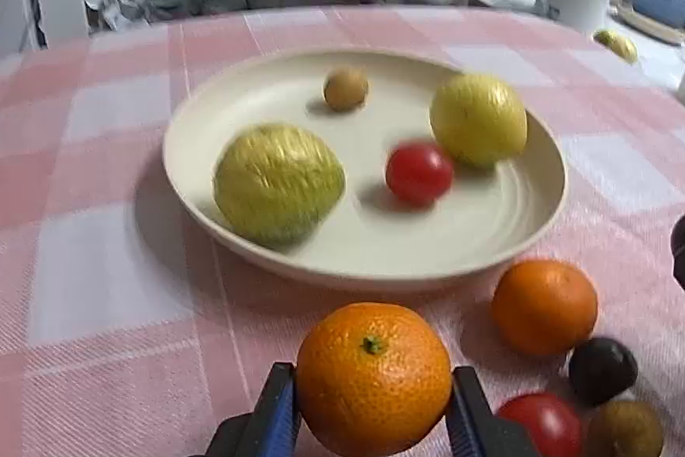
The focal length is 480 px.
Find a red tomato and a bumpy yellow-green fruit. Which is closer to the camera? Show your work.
Red tomato: at (418, 170), depth: about 20.8 cm
Bumpy yellow-green fruit: at (278, 180), depth: about 16.8 cm
Depths: 16.8 < 20.8
Closer: bumpy yellow-green fruit
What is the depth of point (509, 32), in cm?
44.4
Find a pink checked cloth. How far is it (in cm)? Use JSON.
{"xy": [26, 318], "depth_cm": 15.9}
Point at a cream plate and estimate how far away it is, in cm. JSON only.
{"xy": [379, 244], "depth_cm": 20.5}
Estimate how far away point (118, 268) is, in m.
0.18
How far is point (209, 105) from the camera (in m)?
0.24
